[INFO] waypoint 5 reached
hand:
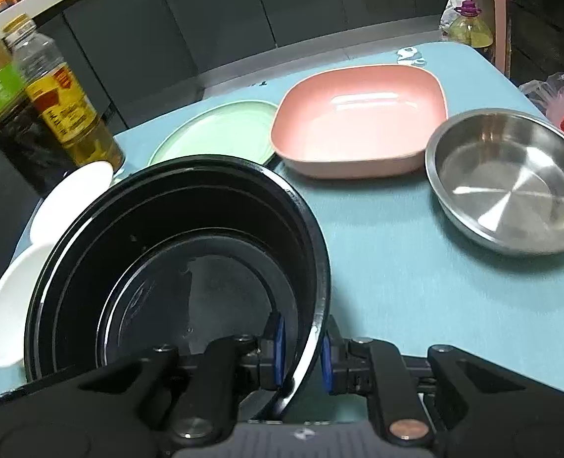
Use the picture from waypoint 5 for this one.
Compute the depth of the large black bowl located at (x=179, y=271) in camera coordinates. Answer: 18.7 centimetres
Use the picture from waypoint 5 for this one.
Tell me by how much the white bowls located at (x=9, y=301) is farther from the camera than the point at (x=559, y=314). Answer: 9.5 centimetres
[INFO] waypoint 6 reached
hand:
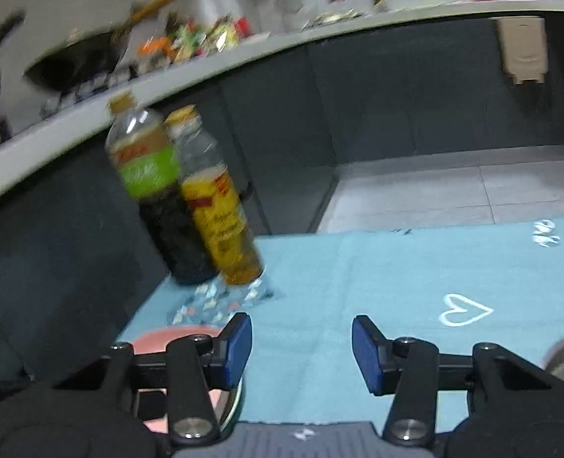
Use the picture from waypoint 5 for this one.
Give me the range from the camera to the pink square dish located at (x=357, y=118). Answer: 30.5 centimetres
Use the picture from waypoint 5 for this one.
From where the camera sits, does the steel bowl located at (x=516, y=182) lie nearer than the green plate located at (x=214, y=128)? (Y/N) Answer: Y
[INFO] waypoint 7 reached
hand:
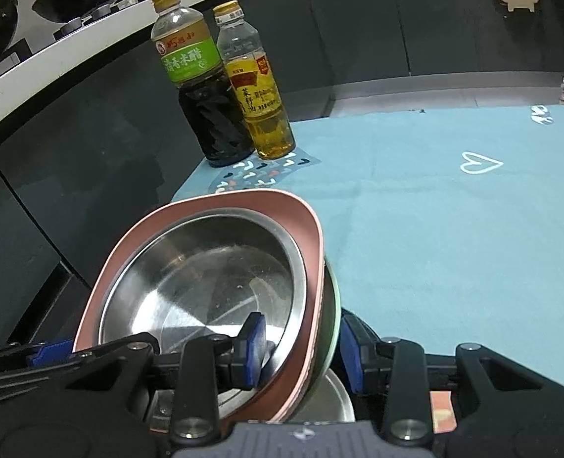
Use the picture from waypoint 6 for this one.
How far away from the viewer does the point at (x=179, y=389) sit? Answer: 7.0 centimetres
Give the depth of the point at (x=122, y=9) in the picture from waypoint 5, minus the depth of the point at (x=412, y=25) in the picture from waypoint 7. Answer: -44.0 centimetres
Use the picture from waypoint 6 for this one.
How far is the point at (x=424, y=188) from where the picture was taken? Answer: 149.6 centimetres
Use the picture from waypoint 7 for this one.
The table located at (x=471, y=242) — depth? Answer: 28.2 centimetres
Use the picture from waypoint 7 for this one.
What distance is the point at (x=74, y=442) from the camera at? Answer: 4.7 centimetres
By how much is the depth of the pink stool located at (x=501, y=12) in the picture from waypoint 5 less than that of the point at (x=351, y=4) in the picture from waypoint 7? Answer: 58.4 centimetres
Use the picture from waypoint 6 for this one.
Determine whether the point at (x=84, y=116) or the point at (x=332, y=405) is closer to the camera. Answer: The point at (x=332, y=405)
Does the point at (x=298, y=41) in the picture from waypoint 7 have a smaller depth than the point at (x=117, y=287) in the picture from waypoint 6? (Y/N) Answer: N
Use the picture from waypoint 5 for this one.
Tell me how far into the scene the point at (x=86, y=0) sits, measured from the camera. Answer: 73.2 centimetres
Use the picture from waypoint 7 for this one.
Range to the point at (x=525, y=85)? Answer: 135.3 centimetres
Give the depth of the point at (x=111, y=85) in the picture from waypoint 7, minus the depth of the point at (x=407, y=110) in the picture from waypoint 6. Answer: -96.3 centimetres
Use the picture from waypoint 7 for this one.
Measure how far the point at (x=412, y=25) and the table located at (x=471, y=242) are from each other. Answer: 147.6 centimetres
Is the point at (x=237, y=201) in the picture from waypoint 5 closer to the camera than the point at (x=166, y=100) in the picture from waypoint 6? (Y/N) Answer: Y
